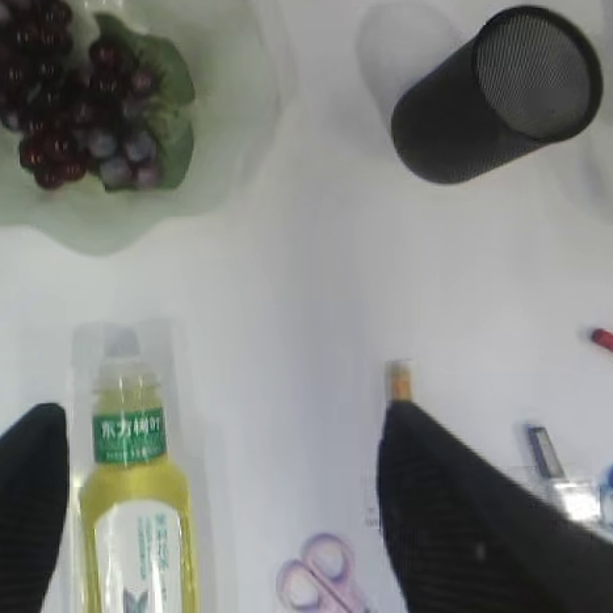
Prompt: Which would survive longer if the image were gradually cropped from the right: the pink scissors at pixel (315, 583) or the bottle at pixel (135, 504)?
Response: the bottle

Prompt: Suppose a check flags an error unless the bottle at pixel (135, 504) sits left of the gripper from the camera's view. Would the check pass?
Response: yes

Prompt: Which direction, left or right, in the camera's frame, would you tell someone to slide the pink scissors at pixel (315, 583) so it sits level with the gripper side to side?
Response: left

